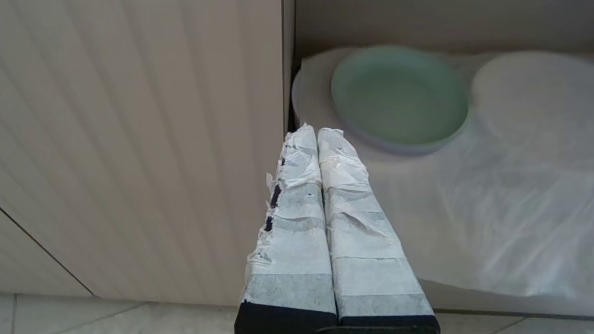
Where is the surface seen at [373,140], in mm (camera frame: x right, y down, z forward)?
(98, -33, 489)

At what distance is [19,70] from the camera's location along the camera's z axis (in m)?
0.326

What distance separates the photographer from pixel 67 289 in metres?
0.739

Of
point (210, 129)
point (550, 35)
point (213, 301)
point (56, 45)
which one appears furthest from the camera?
point (213, 301)

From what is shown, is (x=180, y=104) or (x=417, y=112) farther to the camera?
(x=417, y=112)

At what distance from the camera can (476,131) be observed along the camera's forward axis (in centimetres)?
52.9

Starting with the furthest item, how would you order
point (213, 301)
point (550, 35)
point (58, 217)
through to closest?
point (213, 301), point (550, 35), point (58, 217)

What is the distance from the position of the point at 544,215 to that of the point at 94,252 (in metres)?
0.659

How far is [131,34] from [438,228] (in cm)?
43.2

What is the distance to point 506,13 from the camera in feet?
2.046

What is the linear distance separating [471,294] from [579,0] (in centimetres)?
51.5

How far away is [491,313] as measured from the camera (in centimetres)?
76.9

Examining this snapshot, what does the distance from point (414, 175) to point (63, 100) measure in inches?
15.88

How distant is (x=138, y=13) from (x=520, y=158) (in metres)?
0.482

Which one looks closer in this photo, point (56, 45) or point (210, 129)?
point (56, 45)

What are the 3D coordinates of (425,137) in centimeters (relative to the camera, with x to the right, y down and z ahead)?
(17.0, -3.9, 50.8)

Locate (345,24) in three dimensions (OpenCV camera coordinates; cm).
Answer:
(8.5, -25.0, 66.5)

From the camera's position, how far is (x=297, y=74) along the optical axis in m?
0.585

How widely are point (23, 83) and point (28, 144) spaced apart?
0.095 m

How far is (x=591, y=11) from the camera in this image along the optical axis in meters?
0.613

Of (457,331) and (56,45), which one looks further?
(457,331)

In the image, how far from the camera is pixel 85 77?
329mm

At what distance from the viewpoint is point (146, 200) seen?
0.475 m
